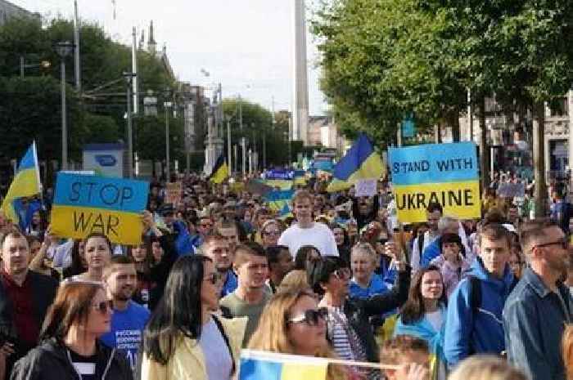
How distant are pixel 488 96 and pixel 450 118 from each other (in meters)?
6.75

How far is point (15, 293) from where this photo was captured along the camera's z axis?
845cm

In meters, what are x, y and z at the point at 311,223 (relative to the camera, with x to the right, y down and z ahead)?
(0.23, 0.31, 12.36)

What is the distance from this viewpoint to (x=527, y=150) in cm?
5853

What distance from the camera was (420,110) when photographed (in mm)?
36500

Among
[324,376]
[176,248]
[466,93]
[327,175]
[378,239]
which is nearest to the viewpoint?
[324,376]

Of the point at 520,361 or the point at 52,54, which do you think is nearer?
the point at 520,361

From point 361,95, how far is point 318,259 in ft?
147

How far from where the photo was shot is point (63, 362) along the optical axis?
5734mm

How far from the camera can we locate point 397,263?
30.9 ft

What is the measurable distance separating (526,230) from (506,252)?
0.98m

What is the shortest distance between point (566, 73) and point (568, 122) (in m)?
37.2

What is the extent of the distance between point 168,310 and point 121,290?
1513mm

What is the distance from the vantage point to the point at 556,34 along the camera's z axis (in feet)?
78.5

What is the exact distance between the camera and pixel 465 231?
1477 cm

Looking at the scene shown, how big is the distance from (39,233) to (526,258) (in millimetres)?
12956

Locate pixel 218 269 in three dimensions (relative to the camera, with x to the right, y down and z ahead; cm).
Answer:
(-46, 53, 894)

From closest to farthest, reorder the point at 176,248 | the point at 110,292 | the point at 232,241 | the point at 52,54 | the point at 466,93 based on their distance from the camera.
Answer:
the point at 110,292 < the point at 232,241 < the point at 176,248 < the point at 466,93 < the point at 52,54

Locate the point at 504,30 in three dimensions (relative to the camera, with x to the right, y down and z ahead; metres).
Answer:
(3.95, -2.89, 24.28)

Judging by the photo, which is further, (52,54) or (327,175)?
(52,54)

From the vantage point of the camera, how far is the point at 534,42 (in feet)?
79.4

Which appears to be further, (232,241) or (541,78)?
(541,78)

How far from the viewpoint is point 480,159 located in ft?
132
